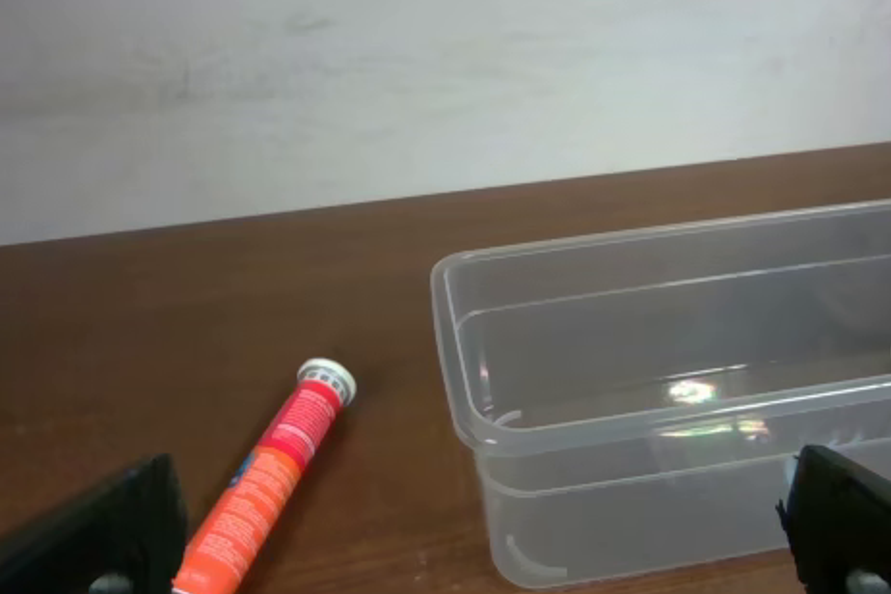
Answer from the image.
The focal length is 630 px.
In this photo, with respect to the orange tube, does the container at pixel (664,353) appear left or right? Right
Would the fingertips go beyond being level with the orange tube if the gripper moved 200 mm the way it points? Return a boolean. True
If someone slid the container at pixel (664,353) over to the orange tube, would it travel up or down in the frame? Down
